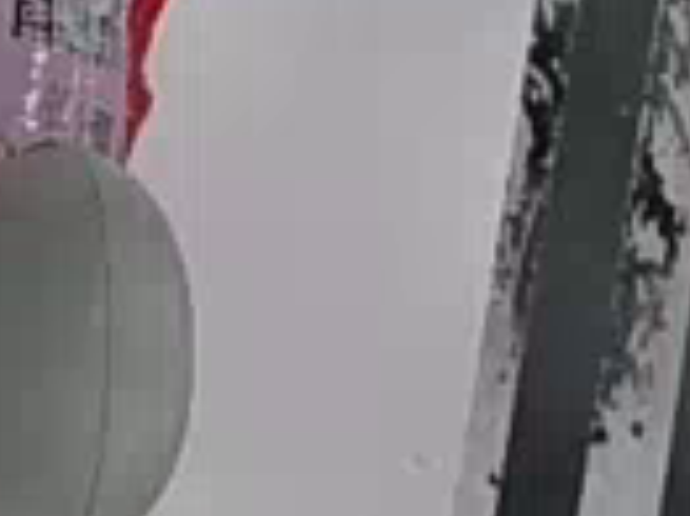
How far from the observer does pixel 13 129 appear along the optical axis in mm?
243

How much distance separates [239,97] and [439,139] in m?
0.12

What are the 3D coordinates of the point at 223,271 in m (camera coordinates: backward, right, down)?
(-0.381, -0.041, 0.005)

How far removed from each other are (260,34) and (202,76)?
0.03 metres

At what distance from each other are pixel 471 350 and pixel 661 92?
2.12m

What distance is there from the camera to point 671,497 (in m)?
2.63

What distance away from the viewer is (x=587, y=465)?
2.29m

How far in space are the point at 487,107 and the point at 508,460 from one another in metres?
1.61

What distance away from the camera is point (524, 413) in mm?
2086

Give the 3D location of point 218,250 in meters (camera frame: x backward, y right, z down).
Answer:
(-0.379, -0.043, -0.002)

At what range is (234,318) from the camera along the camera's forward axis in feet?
1.26

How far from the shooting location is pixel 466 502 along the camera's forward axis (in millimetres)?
1943

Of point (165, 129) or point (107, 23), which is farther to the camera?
point (165, 129)

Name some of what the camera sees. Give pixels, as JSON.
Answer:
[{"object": "scanner", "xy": [71, 355]}]

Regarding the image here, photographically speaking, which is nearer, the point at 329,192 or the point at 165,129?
the point at 165,129

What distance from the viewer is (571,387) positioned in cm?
223.0

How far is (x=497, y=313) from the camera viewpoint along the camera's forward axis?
1995 millimetres
